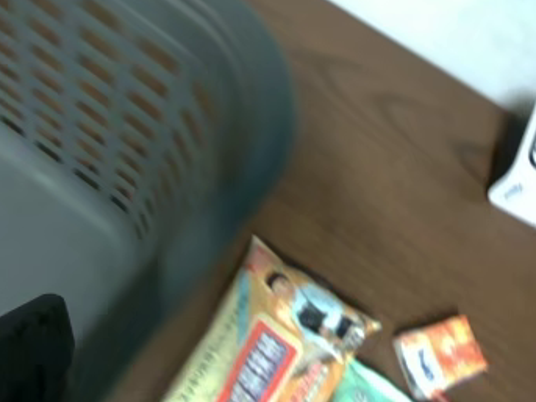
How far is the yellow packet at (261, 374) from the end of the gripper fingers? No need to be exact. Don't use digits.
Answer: thirty-two centimetres
